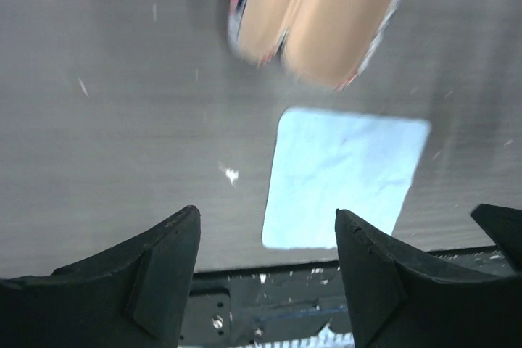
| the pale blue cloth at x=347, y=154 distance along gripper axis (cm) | 10.8 |
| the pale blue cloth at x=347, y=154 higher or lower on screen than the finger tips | higher |
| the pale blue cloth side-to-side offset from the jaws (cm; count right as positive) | +6.9 |
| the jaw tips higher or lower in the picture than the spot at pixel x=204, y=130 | lower |
